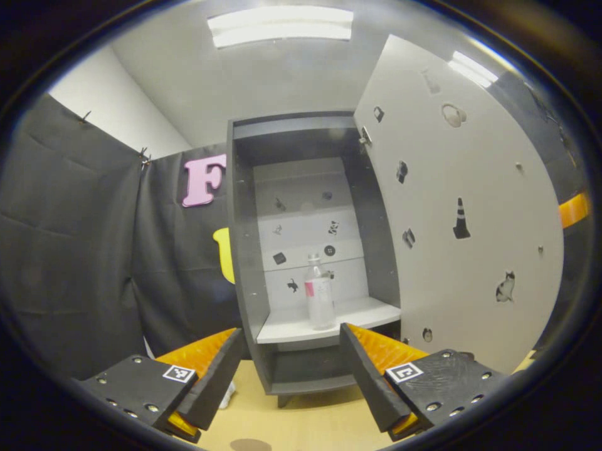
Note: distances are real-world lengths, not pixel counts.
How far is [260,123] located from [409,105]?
0.430 meters

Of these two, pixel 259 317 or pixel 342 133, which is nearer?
pixel 259 317

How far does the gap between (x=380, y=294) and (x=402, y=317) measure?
0.606ft

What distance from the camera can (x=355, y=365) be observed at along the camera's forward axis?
9.2cm

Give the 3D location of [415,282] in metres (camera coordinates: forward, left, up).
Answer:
(0.347, -0.235, -0.130)

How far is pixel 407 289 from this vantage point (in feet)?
1.243

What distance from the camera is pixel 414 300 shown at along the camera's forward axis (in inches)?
13.62

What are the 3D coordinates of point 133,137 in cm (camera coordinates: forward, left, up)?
(119.2, 153.0, 94.8)

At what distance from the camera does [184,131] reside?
2173mm

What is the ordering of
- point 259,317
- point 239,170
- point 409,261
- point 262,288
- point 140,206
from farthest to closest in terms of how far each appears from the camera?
point 140,206
point 262,288
point 239,170
point 259,317
point 409,261

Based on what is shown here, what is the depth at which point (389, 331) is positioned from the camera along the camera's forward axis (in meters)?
0.456

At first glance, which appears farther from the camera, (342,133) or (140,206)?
(140,206)

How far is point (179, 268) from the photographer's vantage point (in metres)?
0.876

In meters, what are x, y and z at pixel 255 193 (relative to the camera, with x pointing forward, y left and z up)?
(0.783, 0.182, 0.148)

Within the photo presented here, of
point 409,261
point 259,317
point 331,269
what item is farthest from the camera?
point 331,269

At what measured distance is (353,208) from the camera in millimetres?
763

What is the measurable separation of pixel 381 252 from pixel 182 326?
1.040 meters

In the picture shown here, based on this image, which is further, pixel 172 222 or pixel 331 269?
pixel 172 222

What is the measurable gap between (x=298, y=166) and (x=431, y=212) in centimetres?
63.4

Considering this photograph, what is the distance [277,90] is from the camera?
69.22 inches

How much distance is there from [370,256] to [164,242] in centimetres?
100.2

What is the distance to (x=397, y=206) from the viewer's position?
0.398m

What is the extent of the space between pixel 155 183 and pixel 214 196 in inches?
18.07
